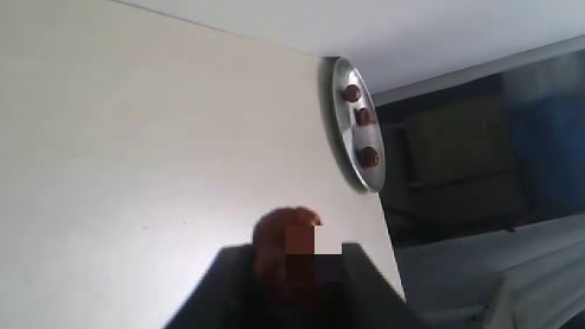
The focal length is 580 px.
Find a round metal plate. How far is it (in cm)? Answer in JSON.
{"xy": [357, 137], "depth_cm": 87.1}
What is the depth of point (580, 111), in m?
2.726
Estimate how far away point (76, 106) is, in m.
0.354
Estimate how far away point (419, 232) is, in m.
2.240
